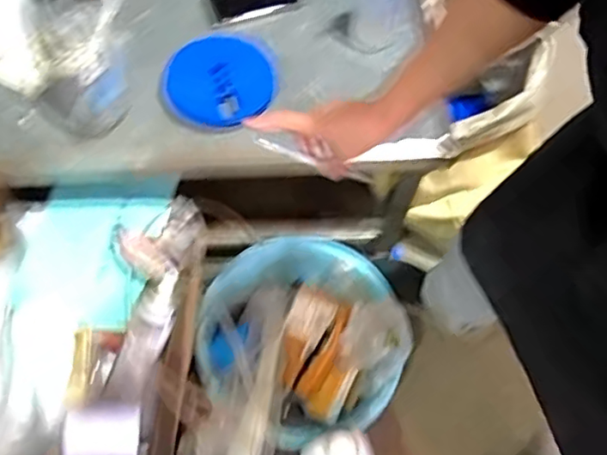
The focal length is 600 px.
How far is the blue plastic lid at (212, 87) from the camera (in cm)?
93.5
